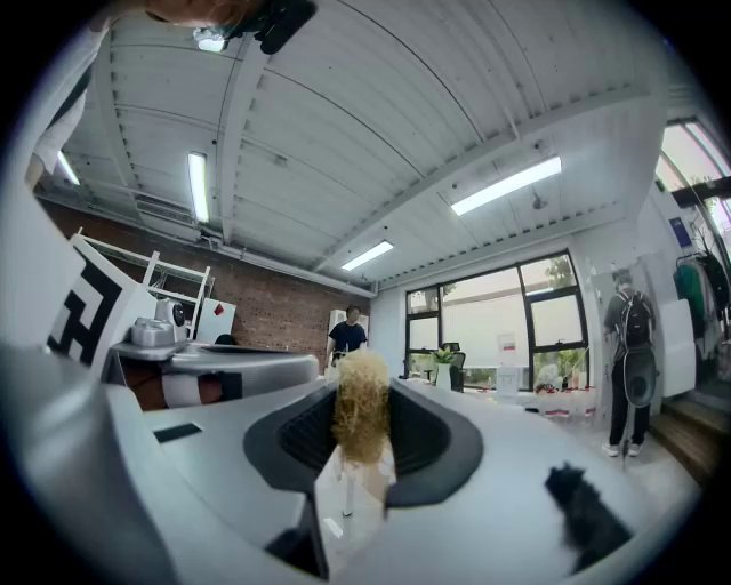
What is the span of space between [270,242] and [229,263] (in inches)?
38.21

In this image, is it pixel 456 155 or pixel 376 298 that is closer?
pixel 456 155

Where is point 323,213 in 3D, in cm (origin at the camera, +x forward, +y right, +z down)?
(235.7, -66.3, -121.4)

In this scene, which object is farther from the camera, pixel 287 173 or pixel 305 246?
pixel 305 246

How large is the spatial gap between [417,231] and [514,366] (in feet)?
8.248

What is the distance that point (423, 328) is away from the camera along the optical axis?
3895 millimetres

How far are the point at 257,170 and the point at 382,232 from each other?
198.9 cm

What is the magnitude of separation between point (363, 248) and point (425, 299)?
194.7 cm

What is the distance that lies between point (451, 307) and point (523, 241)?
187.7 centimetres

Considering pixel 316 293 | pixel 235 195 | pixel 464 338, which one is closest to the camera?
pixel 235 195

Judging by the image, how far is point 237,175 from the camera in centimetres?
159.1

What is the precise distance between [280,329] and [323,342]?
1068mm

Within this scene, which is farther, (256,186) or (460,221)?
(460,221)

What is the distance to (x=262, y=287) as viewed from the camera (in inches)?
129.78

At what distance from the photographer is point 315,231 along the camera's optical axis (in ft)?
9.119

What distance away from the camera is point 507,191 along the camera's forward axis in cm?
125.5

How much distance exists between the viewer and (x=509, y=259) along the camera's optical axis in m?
2.519

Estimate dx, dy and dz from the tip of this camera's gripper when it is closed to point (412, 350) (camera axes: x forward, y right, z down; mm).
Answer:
(3831, 1058, 1258)

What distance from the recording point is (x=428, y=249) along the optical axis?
122.72 inches

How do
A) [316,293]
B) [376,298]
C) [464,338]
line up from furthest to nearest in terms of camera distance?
[376,298] > [316,293] > [464,338]

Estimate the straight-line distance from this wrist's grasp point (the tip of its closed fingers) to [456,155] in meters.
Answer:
2.136

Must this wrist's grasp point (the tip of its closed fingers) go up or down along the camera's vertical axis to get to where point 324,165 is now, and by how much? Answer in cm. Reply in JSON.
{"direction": "up", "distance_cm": 148.4}

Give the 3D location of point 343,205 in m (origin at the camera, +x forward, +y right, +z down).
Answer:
(2.196, -0.351, -1.241)

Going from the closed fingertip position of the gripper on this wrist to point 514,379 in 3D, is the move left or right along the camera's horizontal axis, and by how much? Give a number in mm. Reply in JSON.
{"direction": "right", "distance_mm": 2005}

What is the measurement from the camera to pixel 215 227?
254.1cm

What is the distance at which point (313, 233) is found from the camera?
283.6 cm

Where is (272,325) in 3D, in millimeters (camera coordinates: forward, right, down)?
(3300, -2013, 623)
